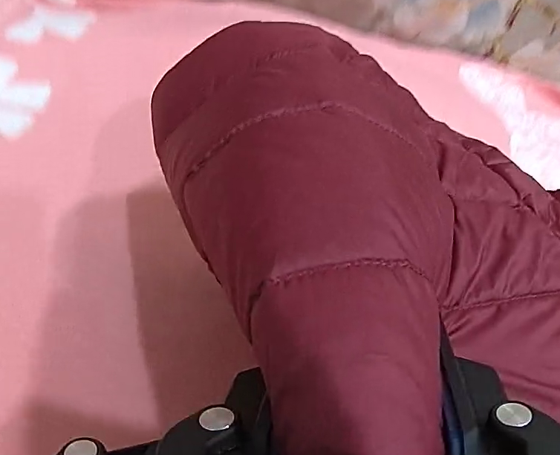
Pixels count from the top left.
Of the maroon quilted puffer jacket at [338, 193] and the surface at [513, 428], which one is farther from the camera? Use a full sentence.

Of the surface at [513, 428] and the maroon quilted puffer jacket at [338, 193], the more remote from the camera is the maroon quilted puffer jacket at [338, 193].

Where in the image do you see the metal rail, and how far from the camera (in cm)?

There isn't a metal rail in this view.

